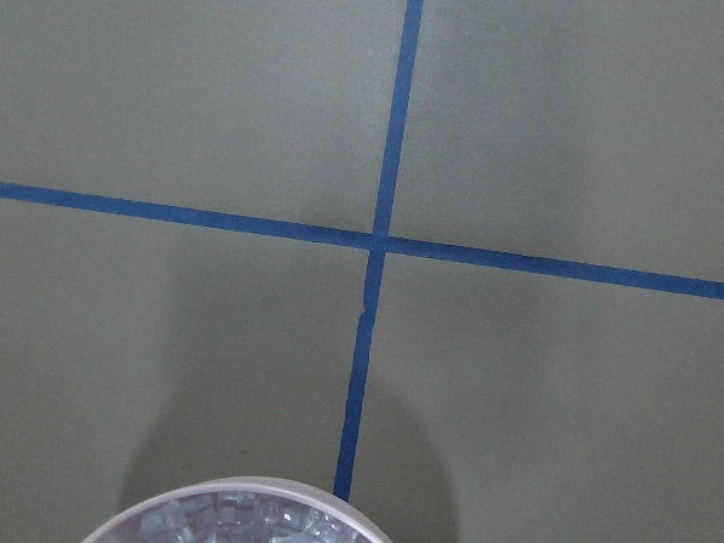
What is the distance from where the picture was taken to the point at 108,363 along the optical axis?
352 millimetres

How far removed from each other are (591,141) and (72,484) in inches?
15.21

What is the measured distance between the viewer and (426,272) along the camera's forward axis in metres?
0.35

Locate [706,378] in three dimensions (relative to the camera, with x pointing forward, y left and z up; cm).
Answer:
(33.4, -20.8, -6.5)

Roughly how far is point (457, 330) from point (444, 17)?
0.20 m

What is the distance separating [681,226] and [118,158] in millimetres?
355

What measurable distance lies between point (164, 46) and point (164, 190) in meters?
0.09

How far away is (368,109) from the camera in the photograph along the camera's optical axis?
13.98 inches

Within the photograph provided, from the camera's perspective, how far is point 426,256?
348 millimetres

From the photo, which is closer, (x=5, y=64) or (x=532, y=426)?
(x=532, y=426)

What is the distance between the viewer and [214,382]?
1.141 ft

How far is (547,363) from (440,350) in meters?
0.07

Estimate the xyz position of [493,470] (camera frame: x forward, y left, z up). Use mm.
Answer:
(336, -79, -120)

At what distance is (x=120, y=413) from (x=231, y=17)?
0.26m

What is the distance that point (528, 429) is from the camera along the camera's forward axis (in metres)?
0.34

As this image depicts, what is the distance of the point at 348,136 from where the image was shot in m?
0.35

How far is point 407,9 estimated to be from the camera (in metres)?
0.36

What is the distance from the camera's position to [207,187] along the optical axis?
35.7cm

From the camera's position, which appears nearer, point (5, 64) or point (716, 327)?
point (716, 327)

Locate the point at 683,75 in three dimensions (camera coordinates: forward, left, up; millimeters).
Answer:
(347, -200, 122)
